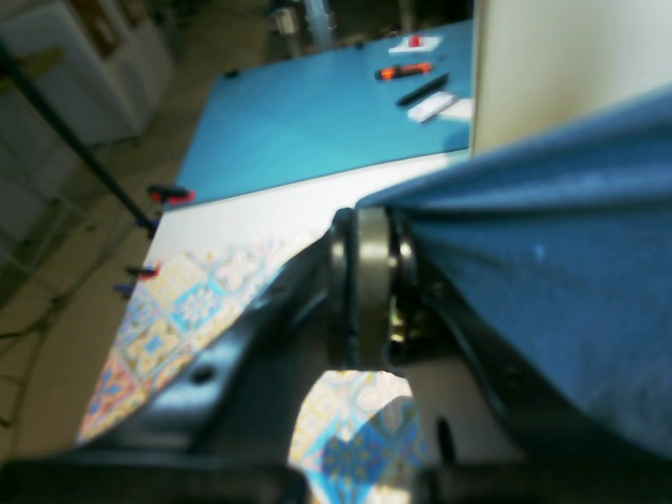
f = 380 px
**Looking at this photo, what's the depth of point (190, 337) (mm)?**
586 millimetres

**Looking at this photo, what's the depth of point (305, 118) (mm)?**
929 millimetres

**Looking at this photo, what's the depth of point (147, 130) (mm)?**
2446 millimetres

**Looking at this photo, what's the depth of point (252, 35) (mm)?**
3099 millimetres

**Looking at this photo, what's the depth of point (421, 33) (mm)?**
1056 millimetres

